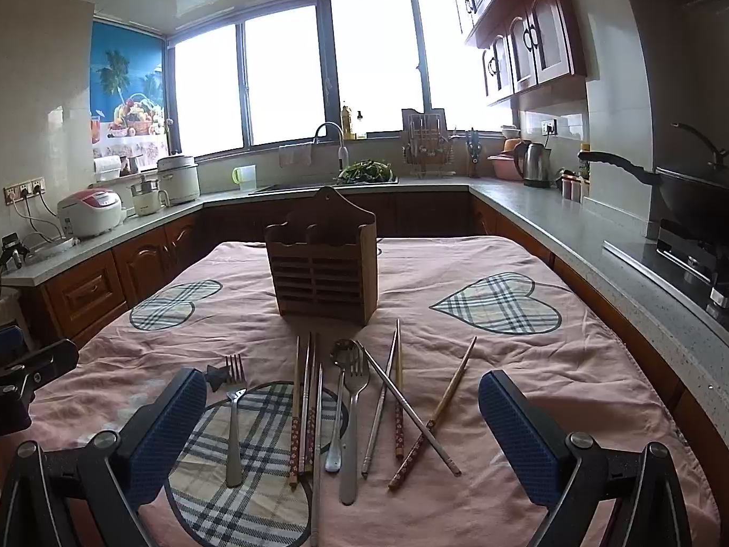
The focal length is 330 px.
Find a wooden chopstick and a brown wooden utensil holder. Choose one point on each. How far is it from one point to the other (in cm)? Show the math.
Wooden chopstick: pixel (296, 377), depth ≈ 35.2 cm
Brown wooden utensil holder: pixel (323, 255), depth ≈ 44.1 cm
Gap in the image plane ≈ 14.3 cm
Depth gap = 44.1 - 35.2 = 8.9 cm
Distance = √(gap in the image plane² + depth gap²) = √(14.3² + 8.9²) = 16.8 cm
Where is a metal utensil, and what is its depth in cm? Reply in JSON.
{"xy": [346, 351], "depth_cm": 37.7}
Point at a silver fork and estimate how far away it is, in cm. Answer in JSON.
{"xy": [237, 384], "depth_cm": 34.8}
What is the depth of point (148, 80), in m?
1.912
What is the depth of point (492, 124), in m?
1.935
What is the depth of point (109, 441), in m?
0.060
